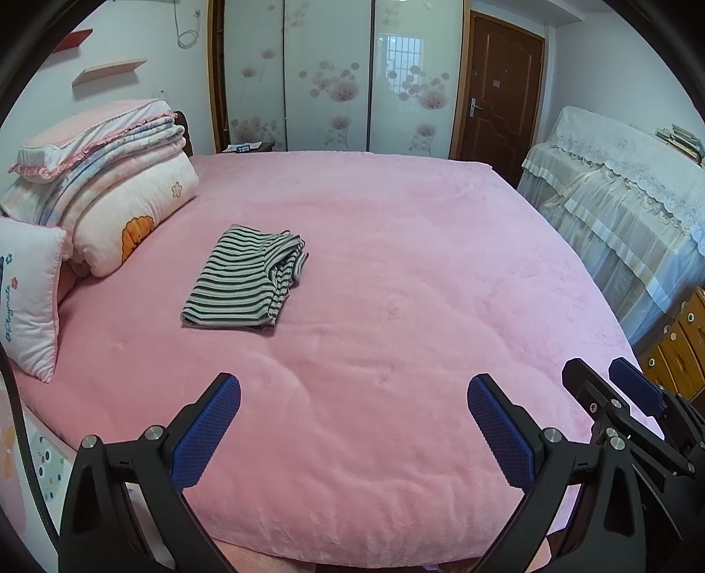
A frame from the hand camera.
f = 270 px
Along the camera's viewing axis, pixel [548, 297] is 0.537 metres out.
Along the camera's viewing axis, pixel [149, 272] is 0.586 metres out.
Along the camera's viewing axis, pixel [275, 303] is 0.474 metres out.
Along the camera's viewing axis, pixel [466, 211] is 0.851 metres out.
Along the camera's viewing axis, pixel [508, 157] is 2.326 metres out.
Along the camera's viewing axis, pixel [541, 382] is 0.380 metres out.
